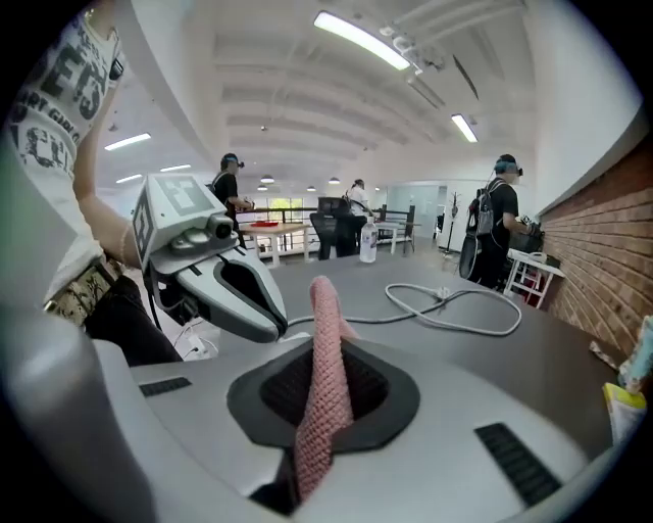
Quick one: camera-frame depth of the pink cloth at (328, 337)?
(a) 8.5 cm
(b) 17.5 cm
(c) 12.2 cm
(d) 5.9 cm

a

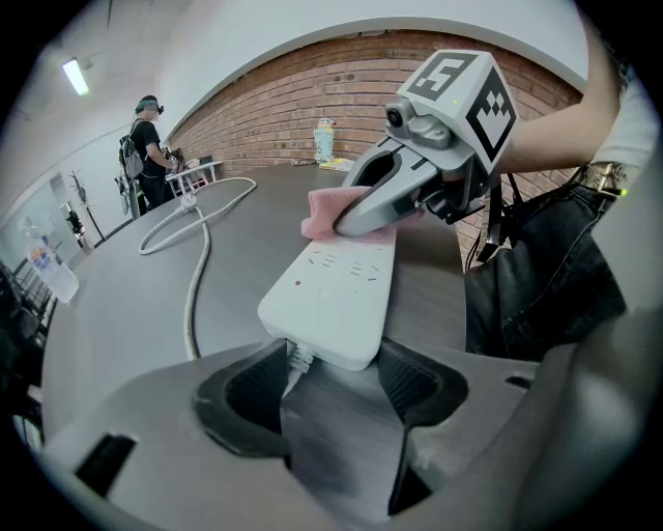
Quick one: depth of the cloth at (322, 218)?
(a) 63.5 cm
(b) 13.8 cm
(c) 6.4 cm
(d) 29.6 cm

b

